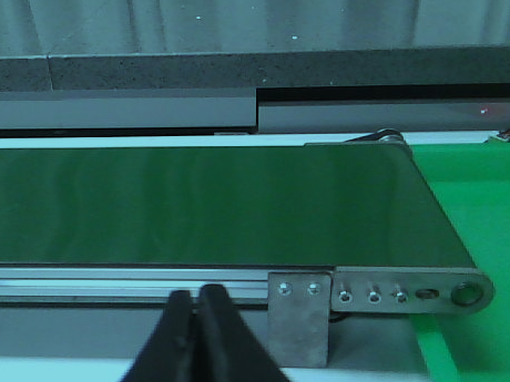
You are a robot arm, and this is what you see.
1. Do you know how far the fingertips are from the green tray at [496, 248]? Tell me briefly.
14.3 inches, roughly.
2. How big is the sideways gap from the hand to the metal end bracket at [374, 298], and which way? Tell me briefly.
Roughly 3.6 inches right for the metal end bracket at [374, 298].
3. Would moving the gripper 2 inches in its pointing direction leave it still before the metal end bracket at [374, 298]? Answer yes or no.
yes
